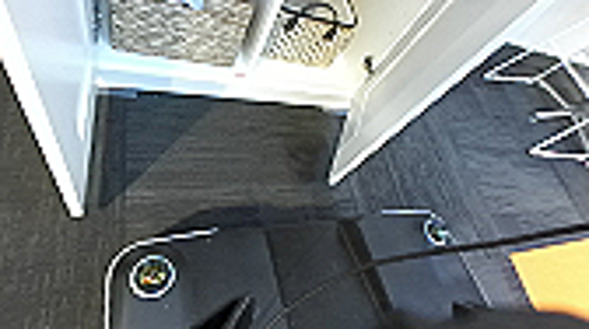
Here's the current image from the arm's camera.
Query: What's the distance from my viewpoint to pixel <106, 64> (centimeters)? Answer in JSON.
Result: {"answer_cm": 77.2}
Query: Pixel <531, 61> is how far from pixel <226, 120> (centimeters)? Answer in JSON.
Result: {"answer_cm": 213.5}
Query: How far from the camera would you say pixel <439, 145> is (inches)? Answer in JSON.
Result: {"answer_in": 51.2}
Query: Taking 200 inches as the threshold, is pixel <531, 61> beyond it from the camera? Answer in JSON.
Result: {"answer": false}
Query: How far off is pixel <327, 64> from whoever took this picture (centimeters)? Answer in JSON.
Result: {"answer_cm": 106.9}
